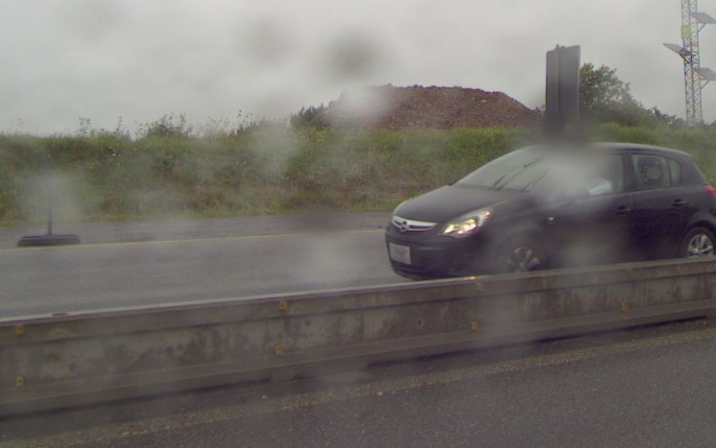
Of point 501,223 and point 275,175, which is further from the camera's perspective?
point 275,175

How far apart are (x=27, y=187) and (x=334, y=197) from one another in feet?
24.0

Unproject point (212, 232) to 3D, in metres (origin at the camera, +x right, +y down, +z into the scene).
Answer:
(-2.18, 0.11, 12.06)

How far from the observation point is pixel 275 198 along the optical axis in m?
20.3

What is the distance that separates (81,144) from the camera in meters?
20.6

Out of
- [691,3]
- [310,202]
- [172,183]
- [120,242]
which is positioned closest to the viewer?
[120,242]

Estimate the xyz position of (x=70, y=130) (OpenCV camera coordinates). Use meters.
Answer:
(-7.52, -2.36, 20.92)

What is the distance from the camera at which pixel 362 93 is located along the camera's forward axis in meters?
37.5

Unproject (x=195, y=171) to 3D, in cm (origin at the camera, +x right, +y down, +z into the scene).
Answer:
(-426, -135, 2089)

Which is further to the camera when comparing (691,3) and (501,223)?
(691,3)

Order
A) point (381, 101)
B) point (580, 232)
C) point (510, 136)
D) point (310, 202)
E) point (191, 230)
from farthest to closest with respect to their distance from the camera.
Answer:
point (381, 101), point (510, 136), point (310, 202), point (191, 230), point (580, 232)

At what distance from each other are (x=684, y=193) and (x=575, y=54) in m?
12.6

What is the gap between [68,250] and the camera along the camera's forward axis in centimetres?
1024

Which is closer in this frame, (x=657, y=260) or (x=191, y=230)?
(x=657, y=260)

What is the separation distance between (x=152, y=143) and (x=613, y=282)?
17153 mm

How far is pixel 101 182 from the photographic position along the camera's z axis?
63.8ft

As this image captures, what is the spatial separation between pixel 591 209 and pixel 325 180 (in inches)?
559

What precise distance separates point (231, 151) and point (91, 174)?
13.4 ft

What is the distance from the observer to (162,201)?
62.8 ft

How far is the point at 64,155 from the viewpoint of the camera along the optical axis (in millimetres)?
19949

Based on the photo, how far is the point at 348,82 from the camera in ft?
127

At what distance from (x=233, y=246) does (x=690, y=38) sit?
41867 mm

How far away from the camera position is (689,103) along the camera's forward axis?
4533 cm
